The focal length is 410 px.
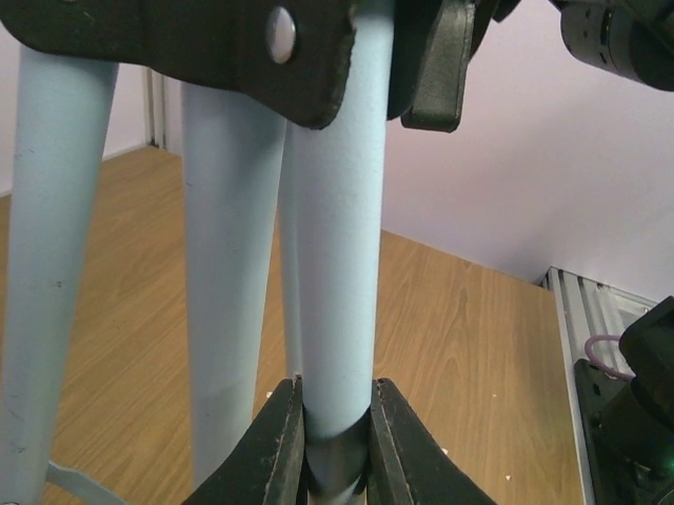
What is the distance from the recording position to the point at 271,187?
0.269 feet

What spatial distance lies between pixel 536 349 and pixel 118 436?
432mm

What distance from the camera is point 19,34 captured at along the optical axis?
0.203ft

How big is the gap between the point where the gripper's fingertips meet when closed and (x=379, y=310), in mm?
387

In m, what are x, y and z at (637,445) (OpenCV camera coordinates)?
(0.259, 0.162, 0.350)

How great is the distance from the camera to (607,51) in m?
0.184

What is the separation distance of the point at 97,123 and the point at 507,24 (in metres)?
0.568

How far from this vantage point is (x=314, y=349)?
0.070 m

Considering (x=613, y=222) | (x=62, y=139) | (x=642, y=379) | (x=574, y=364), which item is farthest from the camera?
(x=613, y=222)

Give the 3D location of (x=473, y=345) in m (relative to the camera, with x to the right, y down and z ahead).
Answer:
(0.155, 0.100, 0.462)

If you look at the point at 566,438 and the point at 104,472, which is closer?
the point at 104,472

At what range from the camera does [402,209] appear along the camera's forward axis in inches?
26.27

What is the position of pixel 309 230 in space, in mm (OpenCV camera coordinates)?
(-4, -4, 62)

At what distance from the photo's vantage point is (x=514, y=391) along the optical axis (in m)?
0.417

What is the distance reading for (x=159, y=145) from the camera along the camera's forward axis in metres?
0.755

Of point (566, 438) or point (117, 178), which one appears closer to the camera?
point (566, 438)

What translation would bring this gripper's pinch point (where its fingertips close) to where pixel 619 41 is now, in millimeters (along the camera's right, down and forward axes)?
(119, -125, 77)

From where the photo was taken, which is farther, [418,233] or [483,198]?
[418,233]

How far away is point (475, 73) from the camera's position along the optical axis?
1.780ft

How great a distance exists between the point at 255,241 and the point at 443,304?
0.458 m

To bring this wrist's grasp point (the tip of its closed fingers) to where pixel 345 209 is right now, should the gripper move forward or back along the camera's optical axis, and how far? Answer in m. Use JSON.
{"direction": "back", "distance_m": 0.036}

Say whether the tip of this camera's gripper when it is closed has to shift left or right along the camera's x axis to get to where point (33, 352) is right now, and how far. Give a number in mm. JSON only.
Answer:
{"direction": "left", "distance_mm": 61}

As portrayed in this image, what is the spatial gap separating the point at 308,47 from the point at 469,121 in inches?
22.78

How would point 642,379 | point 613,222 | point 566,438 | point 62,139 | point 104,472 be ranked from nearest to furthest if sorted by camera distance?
1. point 62,139
2. point 104,472
3. point 642,379
4. point 566,438
5. point 613,222

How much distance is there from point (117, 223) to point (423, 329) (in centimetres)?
39.5

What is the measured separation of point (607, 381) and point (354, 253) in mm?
498

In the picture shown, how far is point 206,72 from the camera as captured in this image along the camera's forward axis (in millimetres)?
64
